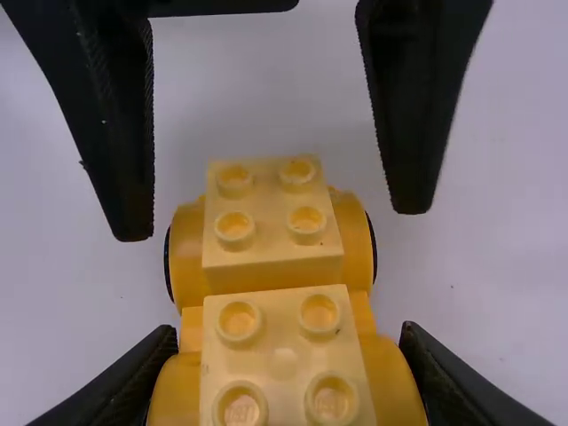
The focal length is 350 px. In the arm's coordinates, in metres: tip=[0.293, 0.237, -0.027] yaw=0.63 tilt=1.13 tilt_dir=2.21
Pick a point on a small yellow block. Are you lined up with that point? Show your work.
Small yellow block: pixel (282, 364)
Where the gripper would land, going straight down: (287, 344)
Offset right in the image ~ 0.000 m
Offset up in the image ~ -0.012 m
Image right, in the arm's axes = (cos(yaw), sin(yaw)) = (cos(0.63), sin(0.63)) = (0.808, 0.589)
Image up, in the arm's axes = (-sin(yaw), cos(yaw)) = (-0.589, 0.808)
Move = offset right * image right + offset up * image up = 0.000 * (0.808, 0.589) + (-0.012) * (-0.589, 0.808) = (0.007, -0.010) m
Goal = tip + move = (0.293, 0.237) + (0.007, -0.010) = (0.300, 0.227) m
Length of the move = sqrt(0.007**2 + (-0.010)**2) = 0.012 m
Lined up (within 0.02 m)? 0.012 < 0.02, so yes
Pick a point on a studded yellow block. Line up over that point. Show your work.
Studded yellow block: pixel (271, 231)
Where the gripper would land, going straight down: (287, 344)
Offset right in the image ~ -0.003 m
Offset up in the image ~ 0.016 m
Image right, in the arm's axes = (cos(yaw), sin(yaw)) = (cos(0.63), sin(0.63)) = (0.808, 0.589)
Image up, in the arm's axes = (-sin(yaw), cos(yaw)) = (-0.589, 0.808)
Move = offset right * image right + offset up * image up = -0.003 * (0.808, 0.589) + 0.016 * (-0.589, 0.808) = (-0.012, 0.011) m
Goal = tip + move = (0.293, 0.237) + (-0.012, 0.011) = (0.281, 0.248) m
Length of the move = sqrt((-0.012)**2 + 0.011**2) = 0.016 m
Lined up to begin with (within 0.02 m)? 0.016 < 0.02, so yes
